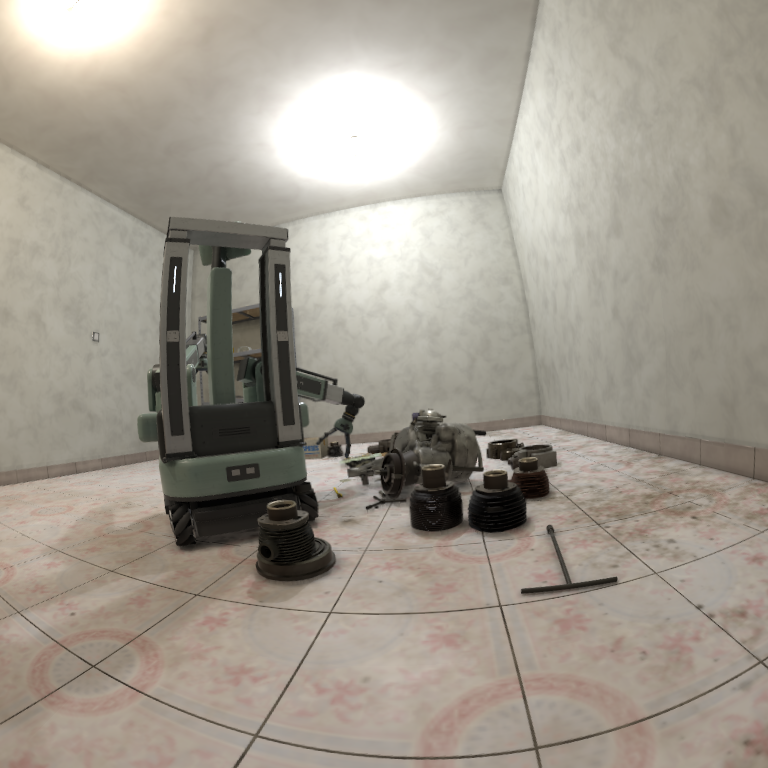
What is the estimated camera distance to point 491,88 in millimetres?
1970

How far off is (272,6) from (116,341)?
3.069 meters

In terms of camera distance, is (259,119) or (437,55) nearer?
(437,55)

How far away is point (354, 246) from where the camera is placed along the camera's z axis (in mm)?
3700

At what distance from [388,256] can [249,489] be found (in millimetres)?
3177

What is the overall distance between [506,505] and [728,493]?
68.1cm

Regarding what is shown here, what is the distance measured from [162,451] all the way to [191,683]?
69.8 cm

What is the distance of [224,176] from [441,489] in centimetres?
330.7

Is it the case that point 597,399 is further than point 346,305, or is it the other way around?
point 346,305

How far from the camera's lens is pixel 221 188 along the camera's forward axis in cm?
292.1

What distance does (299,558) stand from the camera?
0.695 meters

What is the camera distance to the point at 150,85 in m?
1.449

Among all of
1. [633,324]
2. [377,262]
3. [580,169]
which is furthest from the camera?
[377,262]

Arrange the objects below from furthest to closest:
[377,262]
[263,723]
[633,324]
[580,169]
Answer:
[377,262], [580,169], [633,324], [263,723]

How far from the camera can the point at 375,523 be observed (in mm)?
1047

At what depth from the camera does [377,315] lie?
3.624 m

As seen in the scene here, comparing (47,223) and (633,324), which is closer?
(633,324)

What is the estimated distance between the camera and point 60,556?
644 millimetres

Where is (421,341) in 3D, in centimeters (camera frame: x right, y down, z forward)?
(37.3, -42.2, 354.0)

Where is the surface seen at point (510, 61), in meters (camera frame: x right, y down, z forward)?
(0.879, -2.242, 1.671)

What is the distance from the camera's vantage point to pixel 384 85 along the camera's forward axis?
195.2 cm

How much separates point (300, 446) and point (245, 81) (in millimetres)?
2428

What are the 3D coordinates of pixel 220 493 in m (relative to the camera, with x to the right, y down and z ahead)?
(-0.457, 0.306, 0.903)
